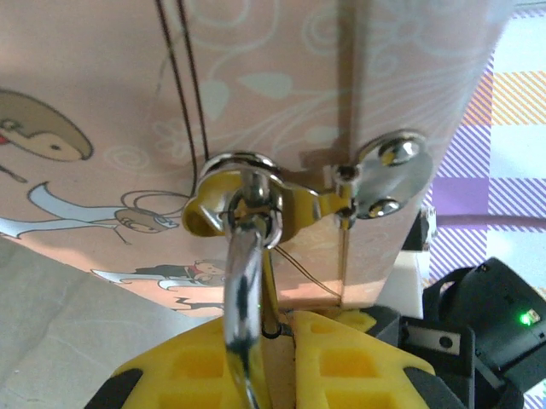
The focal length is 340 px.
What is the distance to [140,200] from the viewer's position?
69mm

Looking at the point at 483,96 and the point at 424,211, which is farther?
the point at 483,96

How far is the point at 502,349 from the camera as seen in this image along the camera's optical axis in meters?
0.200

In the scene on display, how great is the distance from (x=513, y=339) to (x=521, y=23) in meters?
0.586

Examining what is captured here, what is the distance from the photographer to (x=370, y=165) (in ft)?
0.190

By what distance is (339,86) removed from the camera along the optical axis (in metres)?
0.046

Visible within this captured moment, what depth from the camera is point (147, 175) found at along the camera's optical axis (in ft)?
0.205

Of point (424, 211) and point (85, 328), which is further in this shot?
point (424, 211)

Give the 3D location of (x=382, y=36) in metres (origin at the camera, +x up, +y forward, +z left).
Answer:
(0.020, 0.040, -0.014)

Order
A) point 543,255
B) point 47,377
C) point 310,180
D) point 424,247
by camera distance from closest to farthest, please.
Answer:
point 310,180, point 47,377, point 424,247, point 543,255

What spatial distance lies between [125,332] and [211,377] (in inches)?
4.86

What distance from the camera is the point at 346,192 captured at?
0.062 metres

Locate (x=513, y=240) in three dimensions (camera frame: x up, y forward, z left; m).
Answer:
(-0.058, 0.548, -0.405)

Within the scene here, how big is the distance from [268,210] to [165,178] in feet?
0.066

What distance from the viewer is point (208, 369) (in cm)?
7.1

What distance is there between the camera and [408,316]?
0.176 m

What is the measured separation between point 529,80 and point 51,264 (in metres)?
0.702

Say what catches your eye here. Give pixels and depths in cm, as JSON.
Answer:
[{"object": "chrome hasp", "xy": [375, 179], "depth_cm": 6.1}]
